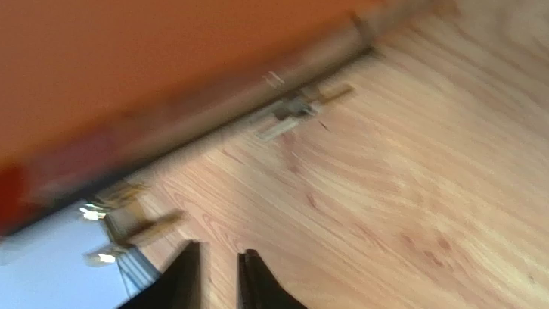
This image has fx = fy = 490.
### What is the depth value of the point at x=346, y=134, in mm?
223

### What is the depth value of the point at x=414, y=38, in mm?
178

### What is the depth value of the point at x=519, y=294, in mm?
186

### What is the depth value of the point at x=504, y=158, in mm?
170

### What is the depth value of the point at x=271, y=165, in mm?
280

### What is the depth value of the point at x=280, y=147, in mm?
265

